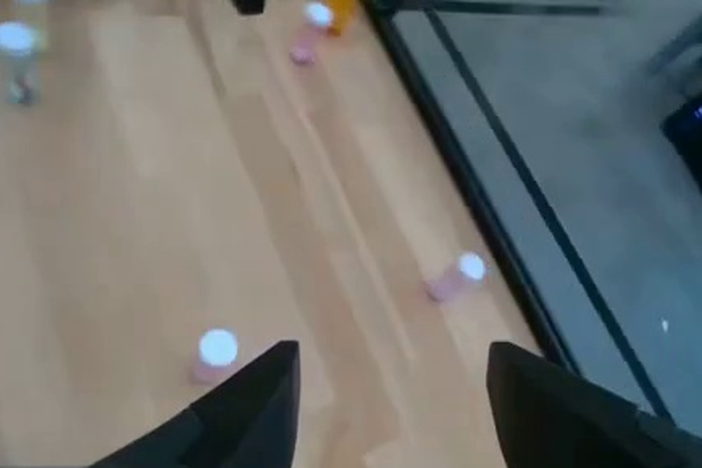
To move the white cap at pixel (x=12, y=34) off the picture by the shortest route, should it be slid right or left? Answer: Left.
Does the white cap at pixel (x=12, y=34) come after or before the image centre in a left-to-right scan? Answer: Before.
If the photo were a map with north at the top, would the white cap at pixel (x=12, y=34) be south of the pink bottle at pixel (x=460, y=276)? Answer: No.
